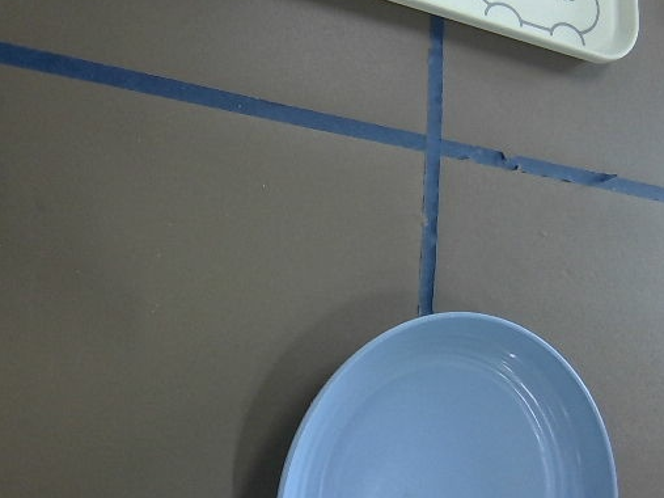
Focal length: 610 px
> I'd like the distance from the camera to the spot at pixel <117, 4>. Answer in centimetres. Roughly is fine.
About 29 centimetres.
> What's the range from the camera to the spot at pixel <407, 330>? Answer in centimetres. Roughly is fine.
I'd say 30 centimetres.
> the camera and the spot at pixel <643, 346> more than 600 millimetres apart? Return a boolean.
false
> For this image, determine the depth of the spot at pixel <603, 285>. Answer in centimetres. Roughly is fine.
Somewhere near 39 centimetres.
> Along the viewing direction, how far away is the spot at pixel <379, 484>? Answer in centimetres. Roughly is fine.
Maybe 31 centimetres.
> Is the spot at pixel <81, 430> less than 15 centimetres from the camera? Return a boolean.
false
